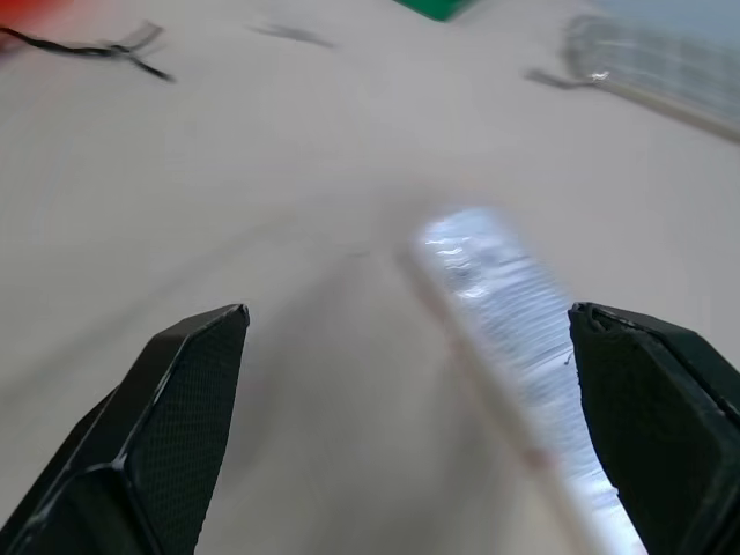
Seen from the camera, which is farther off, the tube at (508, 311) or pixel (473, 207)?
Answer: Pixel (473, 207) is further away.
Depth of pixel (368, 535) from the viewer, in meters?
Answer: Roughly 0.118 m from the viewpoint.
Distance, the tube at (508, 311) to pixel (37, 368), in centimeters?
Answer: Approximately 15.8 cm.
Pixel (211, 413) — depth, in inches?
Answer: Around 3.1 in.
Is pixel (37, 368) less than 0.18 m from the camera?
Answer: yep
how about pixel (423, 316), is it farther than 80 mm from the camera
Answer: yep
